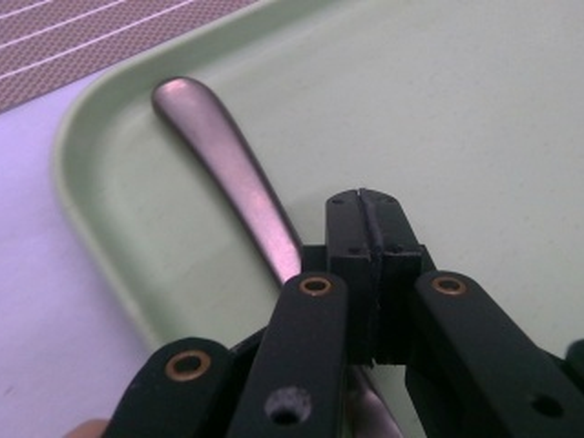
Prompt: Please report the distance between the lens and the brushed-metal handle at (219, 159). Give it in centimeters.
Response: The depth is 11.6 centimeters.

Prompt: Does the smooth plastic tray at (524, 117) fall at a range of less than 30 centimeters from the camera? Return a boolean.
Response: true

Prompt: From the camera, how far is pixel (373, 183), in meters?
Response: 0.119 meters, roughly.

